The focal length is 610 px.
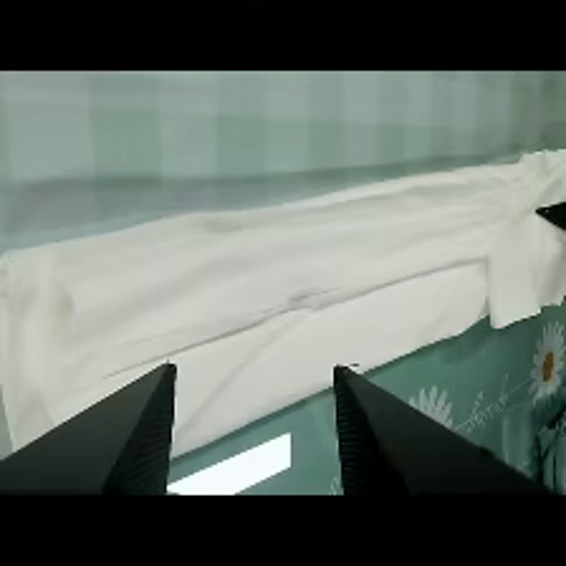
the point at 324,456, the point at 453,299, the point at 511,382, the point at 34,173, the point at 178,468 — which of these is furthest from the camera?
the point at 511,382

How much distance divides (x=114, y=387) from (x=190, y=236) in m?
0.089

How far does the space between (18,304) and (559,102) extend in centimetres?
63.0

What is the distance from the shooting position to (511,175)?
0.578 meters

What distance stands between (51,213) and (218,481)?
0.613 ft

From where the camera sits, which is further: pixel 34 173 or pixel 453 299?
pixel 453 299

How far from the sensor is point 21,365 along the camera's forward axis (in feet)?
0.884

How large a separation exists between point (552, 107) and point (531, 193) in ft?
0.415

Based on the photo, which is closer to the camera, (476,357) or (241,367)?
(241,367)

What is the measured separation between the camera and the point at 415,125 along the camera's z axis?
473 mm

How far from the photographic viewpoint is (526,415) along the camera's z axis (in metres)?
0.718

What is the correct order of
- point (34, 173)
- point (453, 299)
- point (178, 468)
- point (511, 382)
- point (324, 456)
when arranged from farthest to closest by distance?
point (511, 382)
point (453, 299)
point (324, 456)
point (178, 468)
point (34, 173)

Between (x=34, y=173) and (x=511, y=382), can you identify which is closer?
(x=34, y=173)

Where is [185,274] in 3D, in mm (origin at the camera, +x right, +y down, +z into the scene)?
(-42, -10, 329)

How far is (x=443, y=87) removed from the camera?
0.496m

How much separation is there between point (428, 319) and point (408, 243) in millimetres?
75

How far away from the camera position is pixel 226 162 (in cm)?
34.0

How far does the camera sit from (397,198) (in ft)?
1.519

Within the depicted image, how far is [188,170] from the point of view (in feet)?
1.057

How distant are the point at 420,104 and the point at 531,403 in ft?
1.390

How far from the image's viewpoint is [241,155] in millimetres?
348

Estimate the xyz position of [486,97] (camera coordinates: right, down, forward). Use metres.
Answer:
(0.201, -0.177, 0.549)

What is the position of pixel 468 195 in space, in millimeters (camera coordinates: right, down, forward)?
(179, -85, 531)
